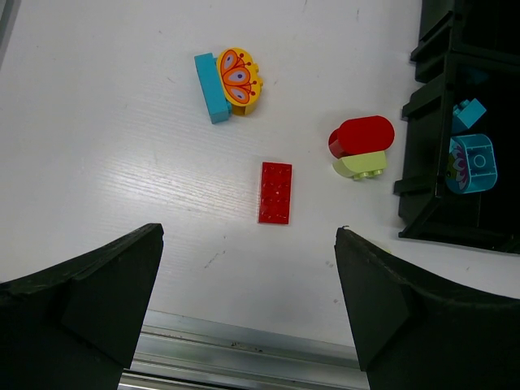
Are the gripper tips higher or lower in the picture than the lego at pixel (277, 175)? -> lower
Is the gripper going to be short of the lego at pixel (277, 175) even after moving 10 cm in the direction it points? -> yes
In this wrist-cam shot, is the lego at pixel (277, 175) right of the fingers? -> yes
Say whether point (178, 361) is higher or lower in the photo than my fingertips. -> lower
